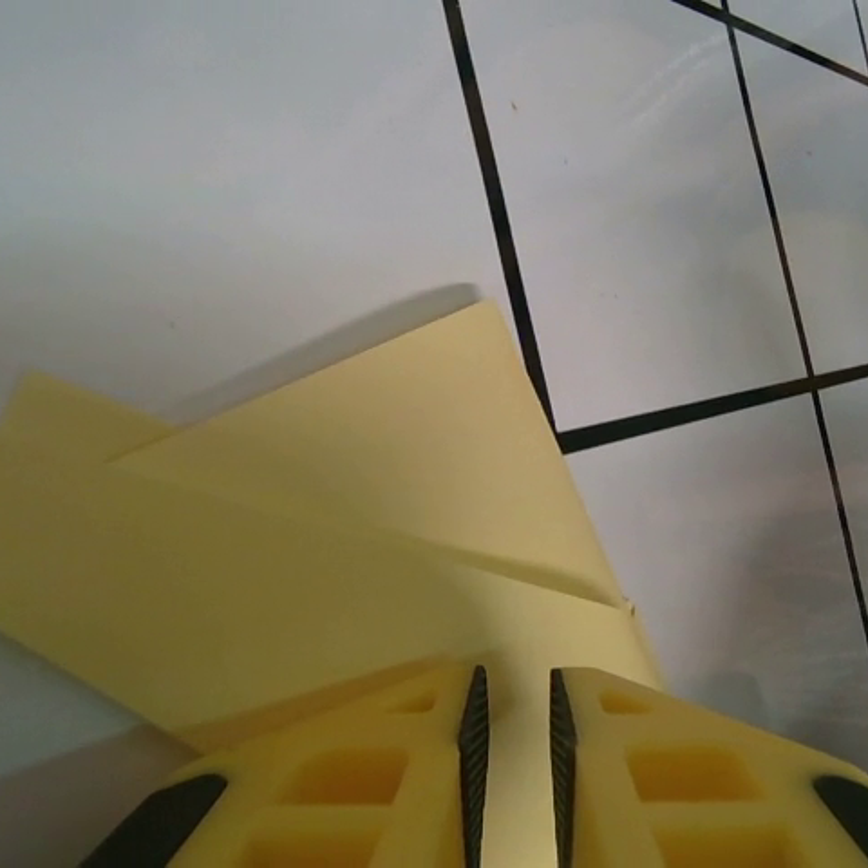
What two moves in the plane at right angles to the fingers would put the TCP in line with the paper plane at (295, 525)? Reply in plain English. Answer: Just 2.8 cm to the left and 2.3 cm up.
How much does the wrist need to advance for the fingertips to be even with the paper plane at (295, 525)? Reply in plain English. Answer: Close to 0.6 cm.
